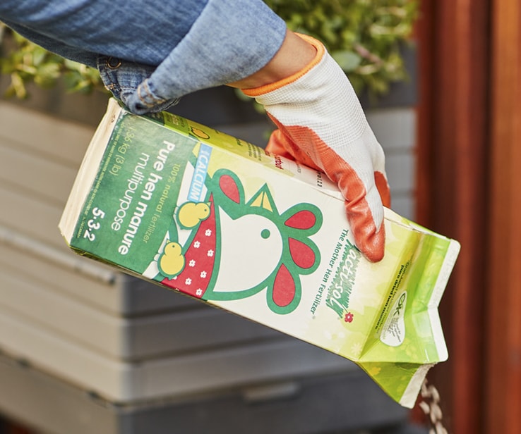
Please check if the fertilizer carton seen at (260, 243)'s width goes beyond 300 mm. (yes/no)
no
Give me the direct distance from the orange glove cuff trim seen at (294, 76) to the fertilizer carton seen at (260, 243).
about 132 mm
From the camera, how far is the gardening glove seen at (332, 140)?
about 951 mm
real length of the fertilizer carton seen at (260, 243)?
about 297 mm
